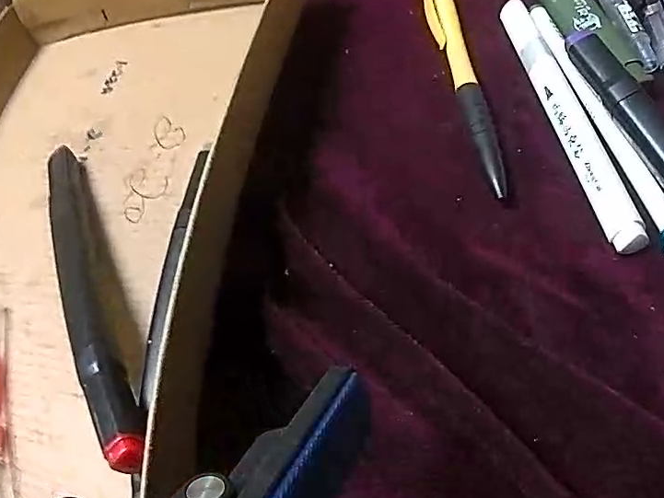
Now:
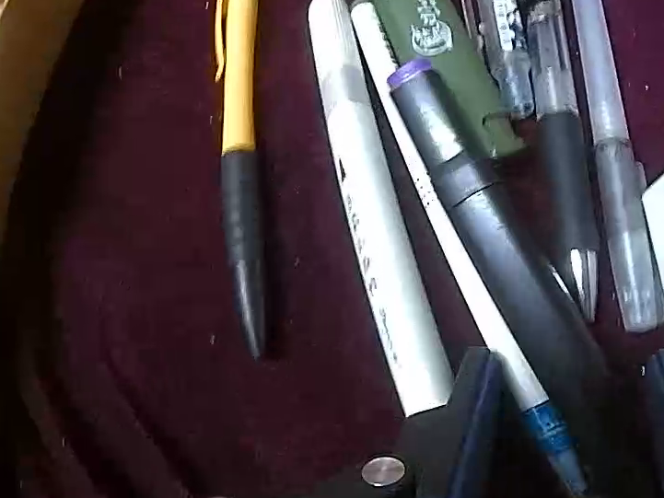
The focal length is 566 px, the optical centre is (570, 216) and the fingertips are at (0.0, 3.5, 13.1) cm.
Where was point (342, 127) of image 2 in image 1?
[543, 71]
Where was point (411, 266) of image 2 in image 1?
[600, 142]
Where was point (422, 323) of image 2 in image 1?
[614, 170]
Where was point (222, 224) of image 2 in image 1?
[463, 126]
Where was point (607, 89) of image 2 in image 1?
out of view
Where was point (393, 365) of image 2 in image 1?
[599, 195]
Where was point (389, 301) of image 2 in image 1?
[592, 159]
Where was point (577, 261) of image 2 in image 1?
out of view
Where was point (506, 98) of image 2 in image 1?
[639, 55]
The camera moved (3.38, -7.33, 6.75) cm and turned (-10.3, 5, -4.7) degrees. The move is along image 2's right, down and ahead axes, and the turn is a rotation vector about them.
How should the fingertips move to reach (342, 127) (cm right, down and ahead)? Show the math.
Same point in image 1: (543, 71)
Lens distortion: significant, but it mostly cancels in the depth
Corrected for the turn = (543, 71) rotated by (10.3, -5, 4.7) degrees = (507, -50)
Parallax in y = -50 - 127 = -177 px
Pixels from centre = -50 - 216 = -266 px
Depth = (focal length · move down - pixels from centre · move ahead) / parallax = (566 · (-7.33) - (-266) · 6.75) / (-177) = (-4148.78 - (-1795.5)) / (-177) = -2353.28 / (-177) = 13.3 cm
Right of the camera ≈ -5.7 cm
Down from the camera ≈ -2.2 cm
From the fingertips = (right, down, depth) - fingertips = (-5.7, -2.2, 13.3) - (0.0, 3.5, 13.1) = (-5.7, -5.7, 0.2) cm
Would closing now pinch that exact spot? no
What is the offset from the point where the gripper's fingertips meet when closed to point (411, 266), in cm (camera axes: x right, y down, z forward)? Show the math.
Same point in image 1: (600, 142)
Lens distortion: small
Corrected for the turn = (600, 142) rotated by (10.3, -5, 4.7) degrees = (561, 36)
Parallax in y = 36 - 266 = -230 px
Pixels from centre = 36 - 216 = -180 px
Depth = (focal length · move down - pixels from centre · move ahead) / parallax = (566 · (-7.33) - (-180) · 6.75) / (-230) = (-4148.78 - (-1215)) / (-230) = -2933.78 / (-230) = 12.8 cm
Right of the camera ≈ -3.7 cm
Down from the camera ≈ 1.2 cm
From the fingertips = (right, down, depth) - fingertips = (-3.7, 1.2, 12.8) - (0.0, 3.5, 13.1) = (-3.7, -2.3, -0.3) cm
Would closing now pinch that exact spot? no
